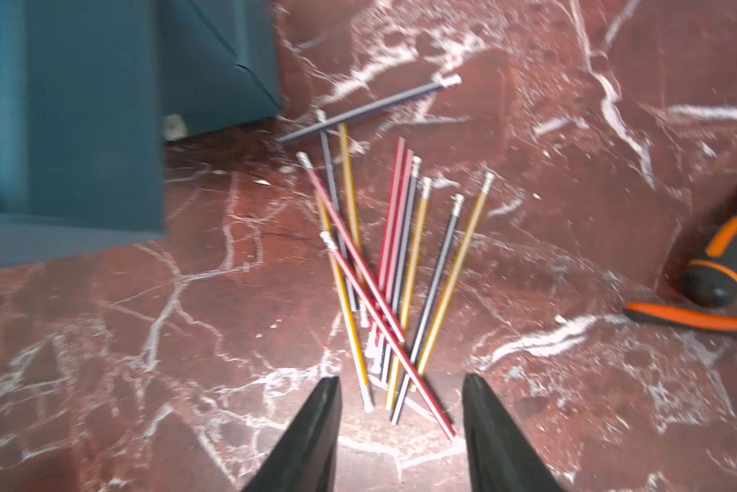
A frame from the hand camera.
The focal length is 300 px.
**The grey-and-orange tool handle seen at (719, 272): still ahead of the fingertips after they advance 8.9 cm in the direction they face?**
Yes.

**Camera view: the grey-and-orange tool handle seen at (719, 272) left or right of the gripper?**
right

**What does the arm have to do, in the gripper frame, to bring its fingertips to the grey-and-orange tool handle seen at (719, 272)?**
Right by 23.1 cm, down by 4.4 cm, forward by 12.1 cm.

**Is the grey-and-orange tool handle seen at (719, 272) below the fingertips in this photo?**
No.

